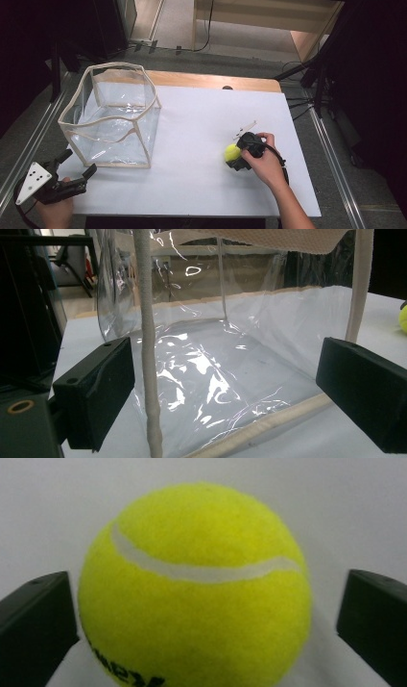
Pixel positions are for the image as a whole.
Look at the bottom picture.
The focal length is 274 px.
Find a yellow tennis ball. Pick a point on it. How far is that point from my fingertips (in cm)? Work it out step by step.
Where the fingertips would meet: at (208, 607), depth: about 11.2 cm
Yellow tennis ball: at (194, 599), depth: about 5.7 cm
Ahead = object depth - fingertip depth = 5.7 - 11.2 = -5.5 cm
Right of the fingertips: about -0.7 cm
Down from the fingertips: about -0.6 cm
Distance = sqrt(ahead^2 + right^2 + down^2) = sqrt((-5.5)^2 + (-0.7)^2 + (-0.6)^2) = 5.6 cm
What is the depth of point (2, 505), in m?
0.12
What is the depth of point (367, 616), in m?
0.08
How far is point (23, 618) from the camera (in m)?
0.07
